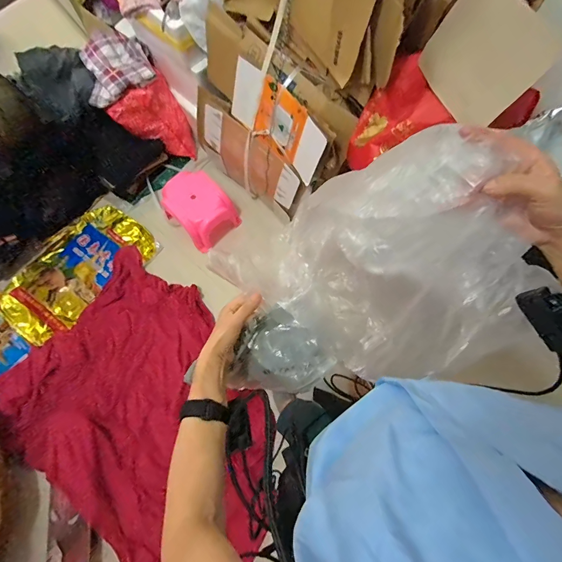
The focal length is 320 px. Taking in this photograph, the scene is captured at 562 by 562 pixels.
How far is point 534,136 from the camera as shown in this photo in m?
0.686

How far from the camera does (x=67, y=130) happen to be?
4.118ft

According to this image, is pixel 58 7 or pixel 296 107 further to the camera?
pixel 58 7

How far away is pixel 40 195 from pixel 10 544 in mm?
1263

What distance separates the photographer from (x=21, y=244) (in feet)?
4.540

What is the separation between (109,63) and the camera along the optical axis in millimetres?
1207

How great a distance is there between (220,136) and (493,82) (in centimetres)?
90.7

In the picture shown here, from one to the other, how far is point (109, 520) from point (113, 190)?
1313 millimetres

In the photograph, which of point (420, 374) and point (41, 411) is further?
point (41, 411)

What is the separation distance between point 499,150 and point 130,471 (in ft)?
4.827

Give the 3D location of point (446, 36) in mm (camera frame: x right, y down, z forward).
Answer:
(374, -550, 716)

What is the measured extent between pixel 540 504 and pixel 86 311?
151.8cm

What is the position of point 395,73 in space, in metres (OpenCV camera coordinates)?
(0.275, -0.499, 0.762)

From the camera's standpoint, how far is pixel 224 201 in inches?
53.09

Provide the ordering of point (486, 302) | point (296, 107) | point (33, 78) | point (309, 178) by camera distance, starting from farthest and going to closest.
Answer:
point (33, 78), point (309, 178), point (296, 107), point (486, 302)

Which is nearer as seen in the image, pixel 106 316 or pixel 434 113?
pixel 434 113

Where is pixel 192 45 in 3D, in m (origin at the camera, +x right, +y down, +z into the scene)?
(-0.308, -0.819, 1.102)

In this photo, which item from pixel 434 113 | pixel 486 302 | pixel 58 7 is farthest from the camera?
pixel 58 7

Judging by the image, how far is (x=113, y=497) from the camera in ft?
3.859

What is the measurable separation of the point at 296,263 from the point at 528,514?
14.86 inches

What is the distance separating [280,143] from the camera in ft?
3.575

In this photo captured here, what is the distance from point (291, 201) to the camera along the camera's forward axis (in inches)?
49.37

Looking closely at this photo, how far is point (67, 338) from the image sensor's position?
4.256ft
